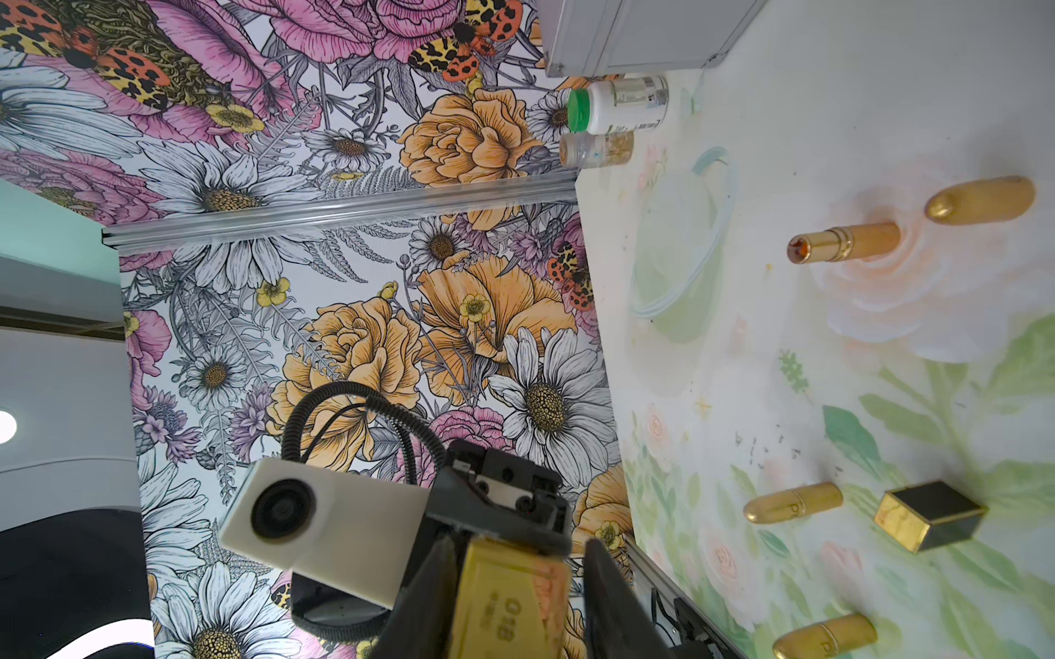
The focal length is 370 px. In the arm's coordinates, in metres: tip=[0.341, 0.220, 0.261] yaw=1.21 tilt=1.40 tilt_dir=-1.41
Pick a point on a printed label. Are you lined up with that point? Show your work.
Printed label: pixel (501, 610)
Spot straight below the gripper: right of the image
Error right in the image ≈ 0.011 m (as if seen from straight overhead; perspective puts the point's pixel left of the landing spot)
Error up in the image ≈ 0.011 m
Image right, in the arm's axes = (cos(yaw), sin(yaw)) = (cos(1.21), sin(1.21)) = (0.353, 0.936)
Image up, in the arm's axes = (-sin(yaw), cos(yaw)) = (-0.936, 0.353)
Move = error right × image right + error up × image up = 0.011 × (0.353, 0.936) + 0.011 × (-0.936, 0.353) = (-0.006, 0.014) m
Goal = tip + move = (0.341, 0.220) + (-0.006, 0.014) = (0.335, 0.234) m
Length of the move = √((-0.006)² + 0.014²) = 0.015 m
Lined up (within 0.02 m)? 0.015 < 0.02, so yes
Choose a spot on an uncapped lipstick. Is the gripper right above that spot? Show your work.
Uncapped lipstick: pixel (839, 242)
Spot straight below the gripper: right of the image
Error right in the image ≈ -0.121 m
Error up in the image ≈ -0.044 m
Image right, in the arm's axes = (cos(yaw), sin(yaw)) = (cos(1.21), sin(1.21)) = (0.353, 0.936)
Image up, in the arm's axes = (-sin(yaw), cos(yaw)) = (-0.936, 0.353)
Move = error right × image right + error up × image up = -0.121 × (0.353, 0.936) + (-0.044) × (-0.936, 0.353) = (-0.002, -0.129) m
Goal = tip + move = (0.341, 0.220) + (-0.002, -0.129) = (0.339, 0.091) m
Length of the move = √((-0.002)² + (-0.129)²) = 0.129 m
Lined up (within 0.02 m)? 0.129 ≥ 0.02, so no
